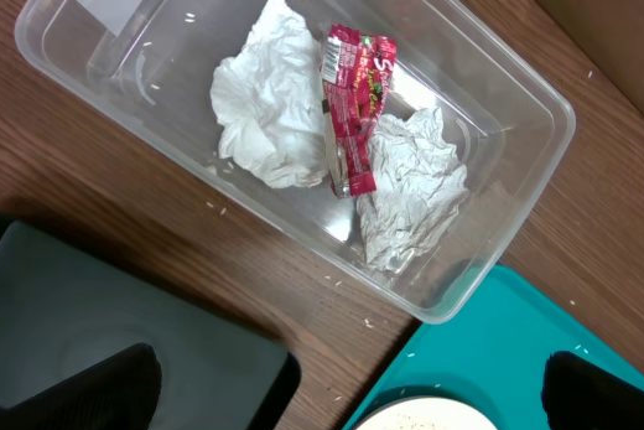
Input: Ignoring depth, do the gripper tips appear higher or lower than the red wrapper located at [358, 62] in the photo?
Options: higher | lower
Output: lower
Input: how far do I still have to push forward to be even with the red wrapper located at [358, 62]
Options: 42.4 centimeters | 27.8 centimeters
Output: 27.8 centimeters
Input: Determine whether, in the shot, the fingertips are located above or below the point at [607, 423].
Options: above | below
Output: above
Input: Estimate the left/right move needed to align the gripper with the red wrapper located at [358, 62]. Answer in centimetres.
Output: right 0.4 centimeters
